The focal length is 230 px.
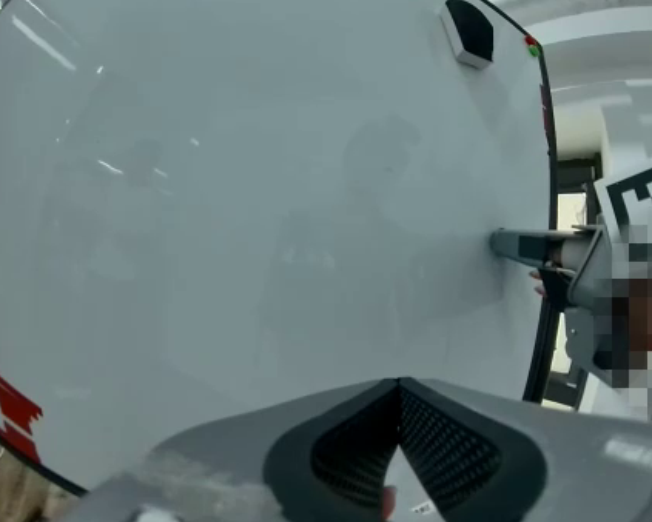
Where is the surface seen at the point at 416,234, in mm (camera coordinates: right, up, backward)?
(80, 24, -194)

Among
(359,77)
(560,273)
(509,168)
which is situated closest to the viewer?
(560,273)

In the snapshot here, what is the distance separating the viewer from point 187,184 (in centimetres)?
17.1

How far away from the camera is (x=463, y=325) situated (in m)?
0.199

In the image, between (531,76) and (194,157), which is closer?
(194,157)

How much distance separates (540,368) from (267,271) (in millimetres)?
352

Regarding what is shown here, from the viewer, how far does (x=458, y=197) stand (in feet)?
0.663

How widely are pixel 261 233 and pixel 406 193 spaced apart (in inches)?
4.99

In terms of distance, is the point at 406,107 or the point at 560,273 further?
the point at 406,107

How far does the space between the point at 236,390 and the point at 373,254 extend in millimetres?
154

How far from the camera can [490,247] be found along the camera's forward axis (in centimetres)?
20.4

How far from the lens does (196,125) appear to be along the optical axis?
172 millimetres

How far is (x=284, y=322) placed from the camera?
179 mm

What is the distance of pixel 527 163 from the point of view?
22.1 centimetres

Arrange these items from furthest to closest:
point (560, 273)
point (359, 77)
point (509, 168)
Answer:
point (509, 168) > point (359, 77) > point (560, 273)

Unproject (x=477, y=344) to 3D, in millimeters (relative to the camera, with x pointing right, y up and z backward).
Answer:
(154, -90, -201)

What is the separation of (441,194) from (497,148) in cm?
11.8

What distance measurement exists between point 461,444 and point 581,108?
0.886 m

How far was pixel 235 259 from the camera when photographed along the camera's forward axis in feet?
0.574

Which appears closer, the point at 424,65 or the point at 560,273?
the point at 560,273

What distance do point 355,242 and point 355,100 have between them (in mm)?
134

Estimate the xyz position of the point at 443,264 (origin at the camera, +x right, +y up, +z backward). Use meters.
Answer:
(0.108, -0.003, -0.198)

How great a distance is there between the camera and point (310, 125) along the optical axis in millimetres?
184
